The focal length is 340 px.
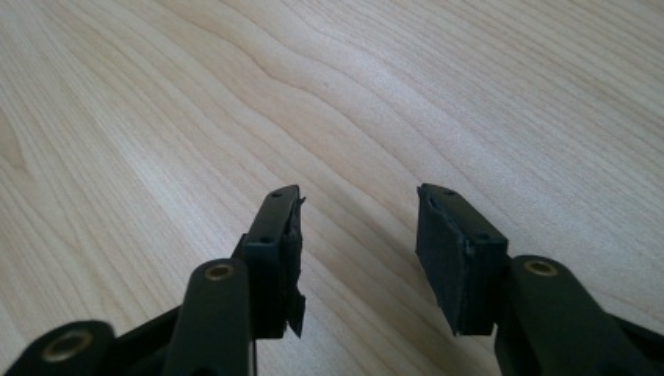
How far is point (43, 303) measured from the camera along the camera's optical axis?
13.7 cm

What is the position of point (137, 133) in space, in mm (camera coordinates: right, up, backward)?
(-85, 23, -147)

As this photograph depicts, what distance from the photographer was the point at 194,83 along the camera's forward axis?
0.487 feet

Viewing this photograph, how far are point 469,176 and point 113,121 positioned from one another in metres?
0.152

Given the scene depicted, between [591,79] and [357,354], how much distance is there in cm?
12.8

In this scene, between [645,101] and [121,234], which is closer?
[645,101]

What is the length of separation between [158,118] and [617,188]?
0.177 m

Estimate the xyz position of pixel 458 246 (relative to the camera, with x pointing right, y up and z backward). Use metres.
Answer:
(0.026, -0.012, -0.070)

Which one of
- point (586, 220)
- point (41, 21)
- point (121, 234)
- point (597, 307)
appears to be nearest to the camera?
point (597, 307)

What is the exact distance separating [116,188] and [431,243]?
0.130 m

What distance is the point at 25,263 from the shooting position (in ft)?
0.468

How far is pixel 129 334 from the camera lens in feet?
0.199

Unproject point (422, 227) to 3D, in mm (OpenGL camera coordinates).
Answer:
(25, -11, -93)

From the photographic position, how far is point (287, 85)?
5.55 inches

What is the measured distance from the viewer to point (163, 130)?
0.478 ft

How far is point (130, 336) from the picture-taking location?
0.198 feet

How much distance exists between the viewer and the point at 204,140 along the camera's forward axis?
0.141m

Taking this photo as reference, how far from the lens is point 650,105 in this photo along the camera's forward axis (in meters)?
0.117

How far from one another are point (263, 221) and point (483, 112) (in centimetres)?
9.3

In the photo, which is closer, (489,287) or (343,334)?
(489,287)

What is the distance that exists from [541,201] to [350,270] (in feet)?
0.230

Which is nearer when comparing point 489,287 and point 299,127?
point 489,287

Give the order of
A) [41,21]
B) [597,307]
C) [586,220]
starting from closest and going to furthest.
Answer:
[597,307], [586,220], [41,21]
